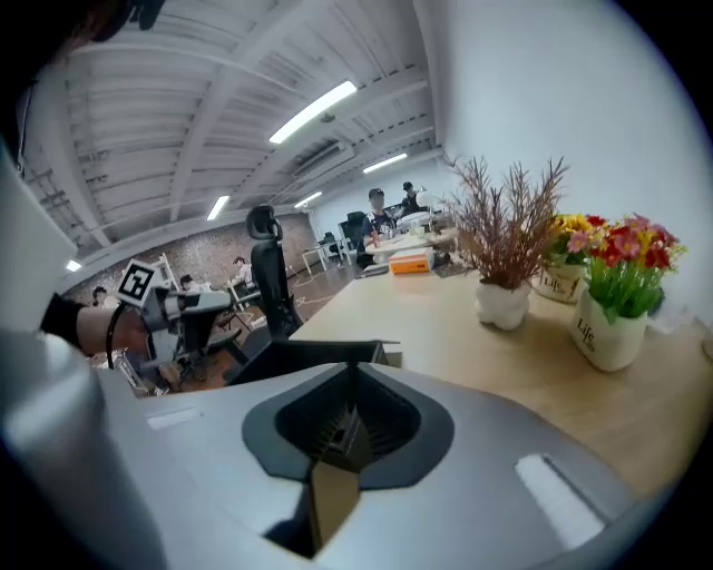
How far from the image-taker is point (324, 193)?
5.253 m

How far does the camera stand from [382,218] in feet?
6.787

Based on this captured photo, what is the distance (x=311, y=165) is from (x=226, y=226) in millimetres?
3167

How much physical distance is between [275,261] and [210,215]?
152.06 inches

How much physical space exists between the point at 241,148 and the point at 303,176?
1.786m

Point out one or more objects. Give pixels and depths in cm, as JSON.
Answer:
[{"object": "box", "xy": [292, 360], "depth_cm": 26.6}]

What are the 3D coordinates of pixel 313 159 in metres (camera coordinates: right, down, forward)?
(-0.967, -2.840, 3.333)

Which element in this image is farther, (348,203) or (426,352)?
(348,203)

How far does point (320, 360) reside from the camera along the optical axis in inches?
9.94

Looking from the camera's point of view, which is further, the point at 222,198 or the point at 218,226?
the point at 218,226

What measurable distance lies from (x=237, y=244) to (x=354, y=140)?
4.425 m

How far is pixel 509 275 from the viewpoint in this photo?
7.73 inches

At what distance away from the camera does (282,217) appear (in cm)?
517.2

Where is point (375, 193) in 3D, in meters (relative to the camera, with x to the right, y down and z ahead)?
(0.249, -1.073, 1.878)

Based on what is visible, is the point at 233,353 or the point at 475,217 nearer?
the point at 475,217

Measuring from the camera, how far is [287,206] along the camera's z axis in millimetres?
5139

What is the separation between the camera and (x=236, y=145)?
2.032 m

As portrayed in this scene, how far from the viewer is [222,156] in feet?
6.866
